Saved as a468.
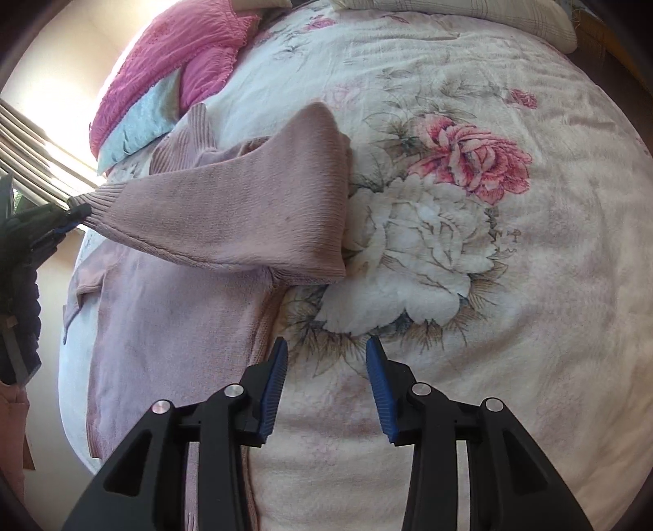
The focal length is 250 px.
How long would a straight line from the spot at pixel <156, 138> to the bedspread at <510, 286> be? Somewhere around 796 millimetres.
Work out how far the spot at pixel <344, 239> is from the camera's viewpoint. 204 millimetres, roughly.
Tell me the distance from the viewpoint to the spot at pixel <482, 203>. 171 millimetres, roughly.
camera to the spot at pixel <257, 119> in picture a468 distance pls I'd say 289 millimetres.
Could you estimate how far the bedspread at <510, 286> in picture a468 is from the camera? It's roughly 144 millimetres from the lens.
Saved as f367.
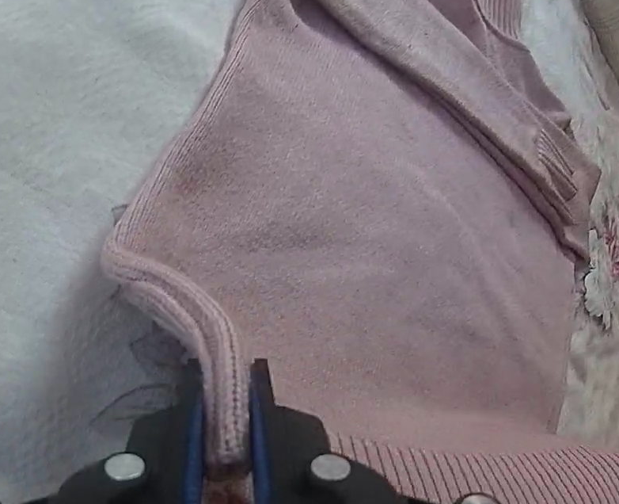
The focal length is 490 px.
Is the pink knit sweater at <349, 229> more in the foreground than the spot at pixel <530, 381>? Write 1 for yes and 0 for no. 1
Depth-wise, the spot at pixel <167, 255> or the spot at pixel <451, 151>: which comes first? The nearer one is the spot at pixel <167, 255>.
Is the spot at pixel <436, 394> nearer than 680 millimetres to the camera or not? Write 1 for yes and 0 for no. 1
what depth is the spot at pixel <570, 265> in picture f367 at It's 496 millimetres away.
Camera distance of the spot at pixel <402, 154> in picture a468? About 204 millimetres.
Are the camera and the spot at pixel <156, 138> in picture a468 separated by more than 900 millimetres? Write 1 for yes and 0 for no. 0
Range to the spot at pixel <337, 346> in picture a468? It's roughly 180 millimetres from the lens.
